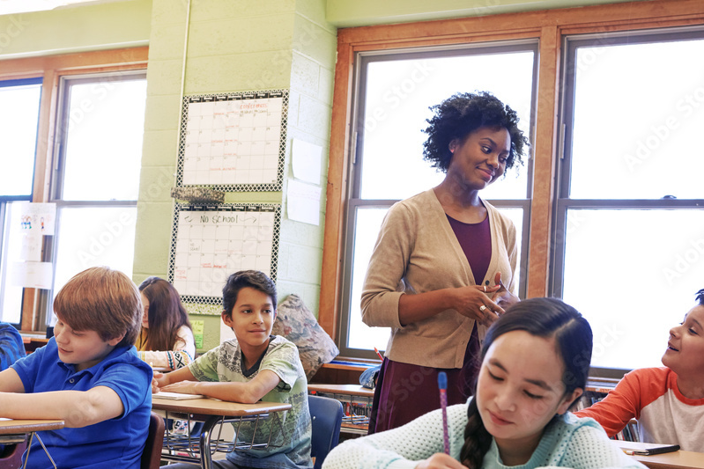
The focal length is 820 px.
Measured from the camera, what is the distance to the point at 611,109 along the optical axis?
426cm

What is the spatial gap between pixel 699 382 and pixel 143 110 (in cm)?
408

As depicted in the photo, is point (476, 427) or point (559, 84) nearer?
point (476, 427)

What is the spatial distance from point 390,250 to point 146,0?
12.5 feet

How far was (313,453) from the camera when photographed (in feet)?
8.56

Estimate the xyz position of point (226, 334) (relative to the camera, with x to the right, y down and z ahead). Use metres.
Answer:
(-0.68, 0.54, 4.39)

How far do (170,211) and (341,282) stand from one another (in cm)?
106

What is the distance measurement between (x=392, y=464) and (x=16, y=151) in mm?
5444

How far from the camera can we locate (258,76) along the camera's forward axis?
449cm

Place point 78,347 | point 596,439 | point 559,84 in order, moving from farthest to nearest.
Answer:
point 559,84 → point 78,347 → point 596,439

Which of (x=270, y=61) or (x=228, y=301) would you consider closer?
(x=228, y=301)

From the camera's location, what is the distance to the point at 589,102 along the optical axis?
4.31 metres

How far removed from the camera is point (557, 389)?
1.21 m

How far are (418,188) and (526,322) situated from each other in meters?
3.43

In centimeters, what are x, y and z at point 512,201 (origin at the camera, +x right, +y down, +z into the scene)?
(84, -18, 436)

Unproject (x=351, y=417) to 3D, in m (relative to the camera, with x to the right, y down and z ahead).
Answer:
(0.00, 0.83, 3.72)

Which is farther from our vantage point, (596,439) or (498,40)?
(498,40)

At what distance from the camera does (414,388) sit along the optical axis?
194 cm

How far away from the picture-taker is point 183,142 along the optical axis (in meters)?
4.68

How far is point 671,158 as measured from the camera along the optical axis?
4120 mm

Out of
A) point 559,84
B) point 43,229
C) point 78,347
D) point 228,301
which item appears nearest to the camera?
point 78,347

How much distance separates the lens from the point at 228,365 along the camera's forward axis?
283cm

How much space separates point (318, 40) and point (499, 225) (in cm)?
277
